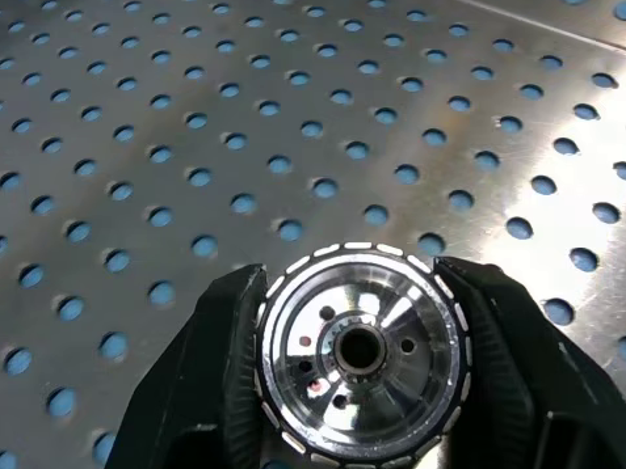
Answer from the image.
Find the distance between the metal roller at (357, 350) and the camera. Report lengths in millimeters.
The metal roller at (357, 350) sits about 98mm away.

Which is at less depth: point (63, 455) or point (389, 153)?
The nearer one is point (63, 455).

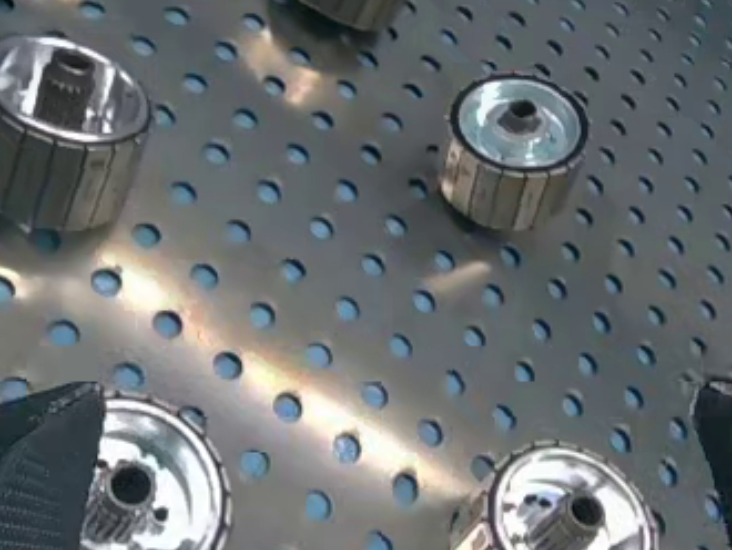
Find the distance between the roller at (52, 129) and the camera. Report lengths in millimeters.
The roller at (52, 129) sits about 170mm away.

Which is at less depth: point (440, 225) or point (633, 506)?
The nearer one is point (633, 506).

